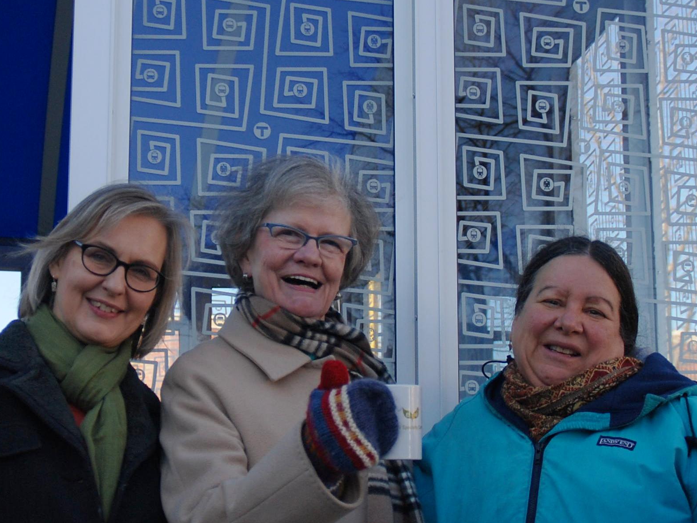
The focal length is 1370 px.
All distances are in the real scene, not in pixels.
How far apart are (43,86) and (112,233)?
399 cm

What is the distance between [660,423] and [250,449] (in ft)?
2.62

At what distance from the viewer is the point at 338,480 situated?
231cm

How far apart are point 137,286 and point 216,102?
0.99m

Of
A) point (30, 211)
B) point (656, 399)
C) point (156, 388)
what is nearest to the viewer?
point (656, 399)

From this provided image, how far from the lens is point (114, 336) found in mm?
2761

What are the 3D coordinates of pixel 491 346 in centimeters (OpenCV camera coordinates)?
(37, 22, 361)

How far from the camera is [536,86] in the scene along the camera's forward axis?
3.81m

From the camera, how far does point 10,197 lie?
24.7 ft

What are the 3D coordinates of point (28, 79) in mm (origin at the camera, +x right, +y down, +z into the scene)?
(-1534, -873, 6471)

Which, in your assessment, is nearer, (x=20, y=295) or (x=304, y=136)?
(x=20, y=295)

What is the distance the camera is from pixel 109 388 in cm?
271

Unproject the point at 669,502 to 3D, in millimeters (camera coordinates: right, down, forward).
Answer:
(603, 452, 2640)

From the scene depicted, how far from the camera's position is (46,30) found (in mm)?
6081

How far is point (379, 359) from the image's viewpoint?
316 centimetres

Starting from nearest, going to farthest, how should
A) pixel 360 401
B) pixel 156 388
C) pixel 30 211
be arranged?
pixel 360 401
pixel 156 388
pixel 30 211

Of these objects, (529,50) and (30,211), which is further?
(30,211)

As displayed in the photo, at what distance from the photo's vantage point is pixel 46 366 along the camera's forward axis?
2.66 metres

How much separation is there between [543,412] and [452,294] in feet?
2.90

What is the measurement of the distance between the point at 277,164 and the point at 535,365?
27.8 inches

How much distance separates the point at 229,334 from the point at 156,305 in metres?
0.19

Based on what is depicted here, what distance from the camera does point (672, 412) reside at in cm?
275

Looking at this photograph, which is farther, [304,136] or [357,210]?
[304,136]
